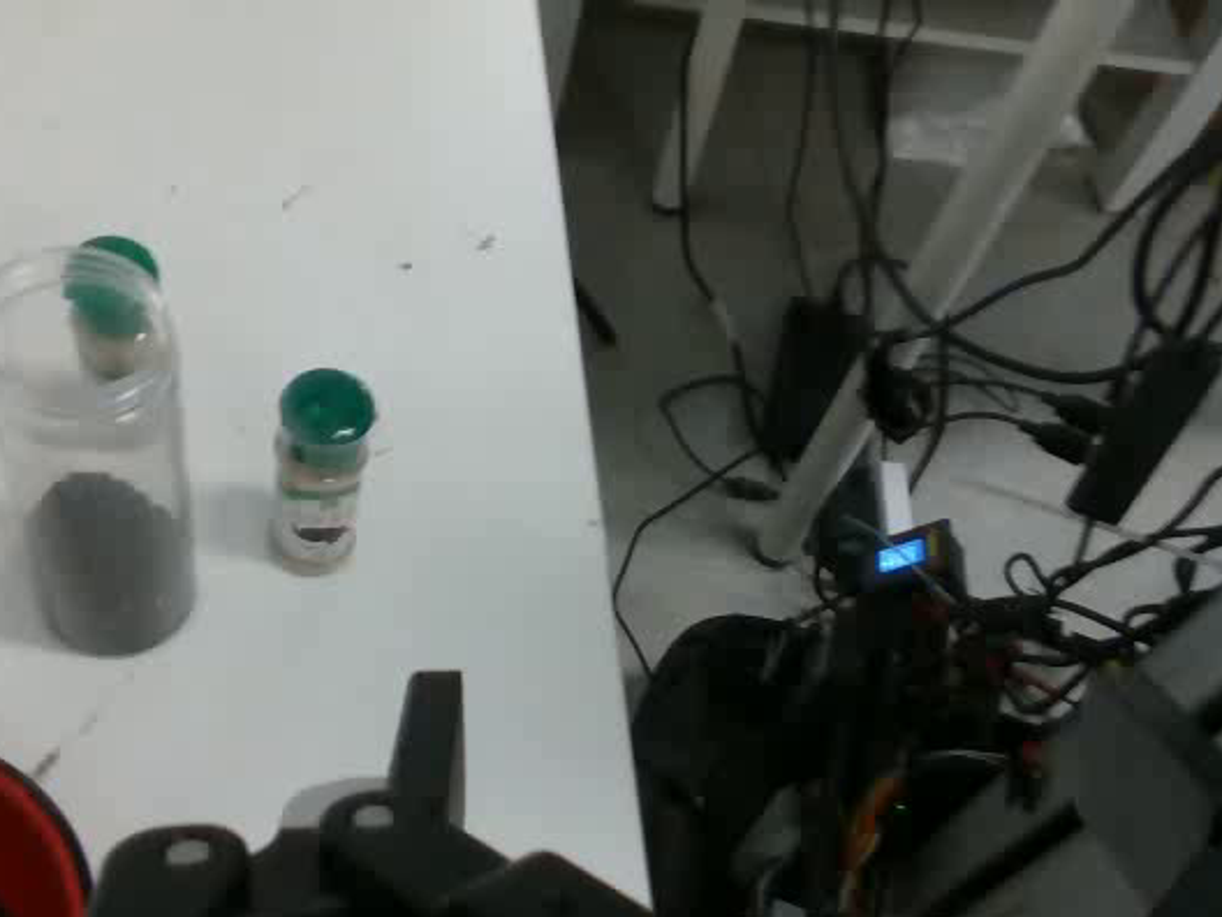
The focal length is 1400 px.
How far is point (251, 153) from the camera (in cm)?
72.9
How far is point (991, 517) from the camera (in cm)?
147.1
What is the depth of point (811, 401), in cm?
143.1
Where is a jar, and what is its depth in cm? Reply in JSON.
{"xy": [70, 323], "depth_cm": 43.7}
